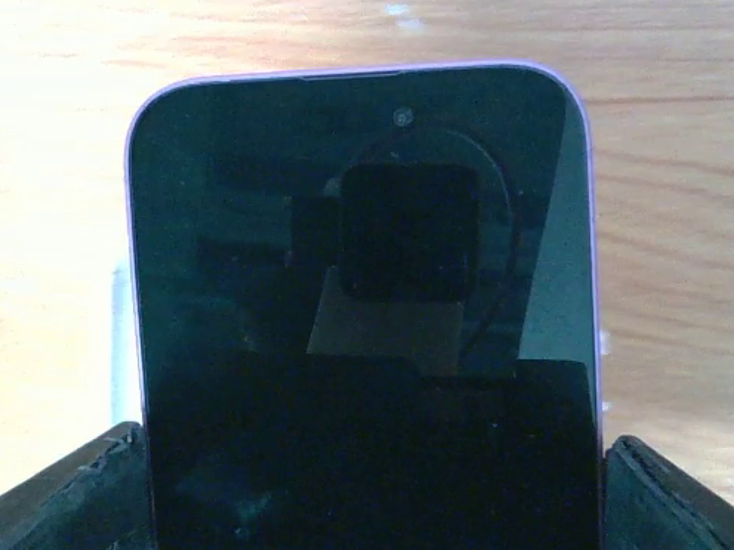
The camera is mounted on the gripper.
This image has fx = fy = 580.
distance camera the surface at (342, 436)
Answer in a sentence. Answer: The camera's distance to the surface at (342, 436) comes out to 88 mm.
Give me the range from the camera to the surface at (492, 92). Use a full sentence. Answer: The photo places the surface at (492, 92) at a depth of 85 mm.
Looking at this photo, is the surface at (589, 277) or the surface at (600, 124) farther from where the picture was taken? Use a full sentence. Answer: Of the surface at (589, 277) and the surface at (600, 124), the more distant from the viewpoint is the surface at (600, 124).
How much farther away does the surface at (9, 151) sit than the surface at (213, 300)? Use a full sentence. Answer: Seen from the camera, the surface at (9, 151) lies further off than the surface at (213, 300) by about 91 mm.
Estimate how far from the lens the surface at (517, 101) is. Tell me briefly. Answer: The surface at (517, 101) sits 84 mm from the camera.
